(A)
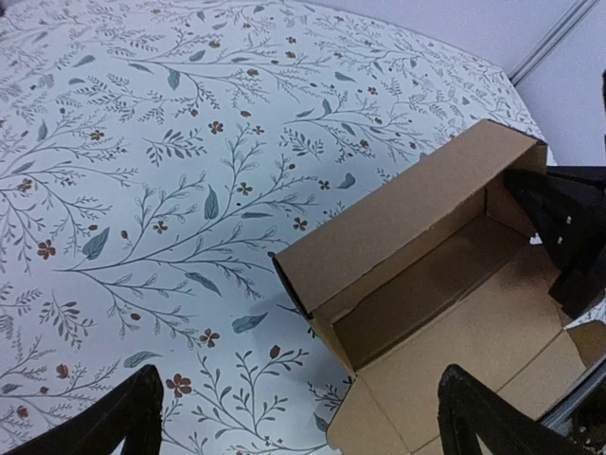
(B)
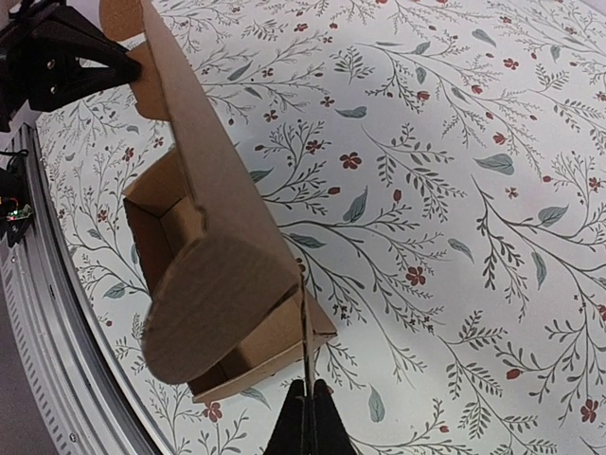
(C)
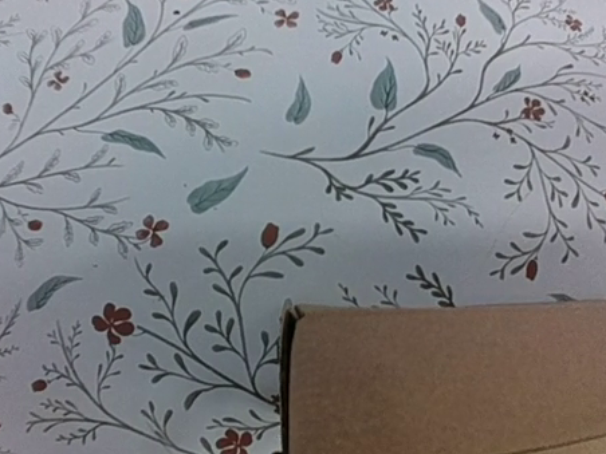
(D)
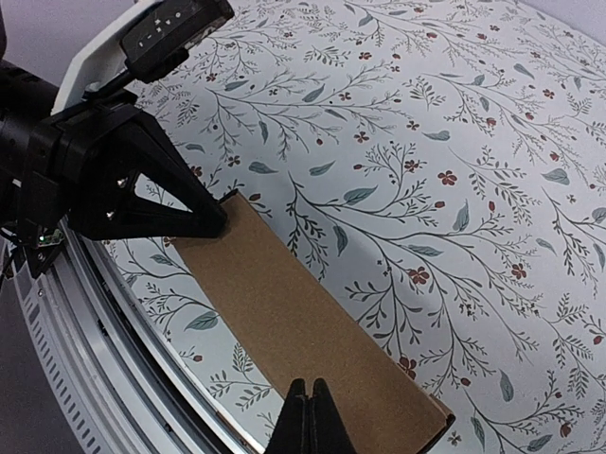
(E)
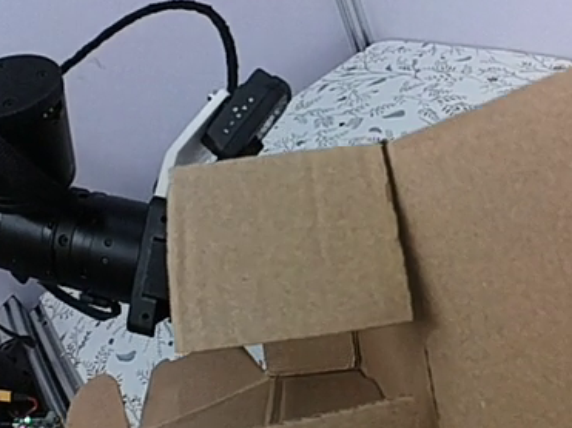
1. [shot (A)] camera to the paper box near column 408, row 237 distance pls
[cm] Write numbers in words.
Sixteen centimetres.
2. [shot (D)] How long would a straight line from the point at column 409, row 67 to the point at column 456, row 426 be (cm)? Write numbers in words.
Thirty-seven centimetres.
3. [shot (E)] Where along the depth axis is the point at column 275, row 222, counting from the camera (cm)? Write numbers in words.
Ten centimetres.
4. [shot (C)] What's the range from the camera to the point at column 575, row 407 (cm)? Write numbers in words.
Nine centimetres.
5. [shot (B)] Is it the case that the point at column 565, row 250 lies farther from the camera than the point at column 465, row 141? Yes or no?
No.
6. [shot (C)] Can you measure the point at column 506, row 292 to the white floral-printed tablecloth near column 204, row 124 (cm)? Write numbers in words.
Seventeen centimetres.
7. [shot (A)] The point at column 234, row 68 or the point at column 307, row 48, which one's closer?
The point at column 234, row 68.
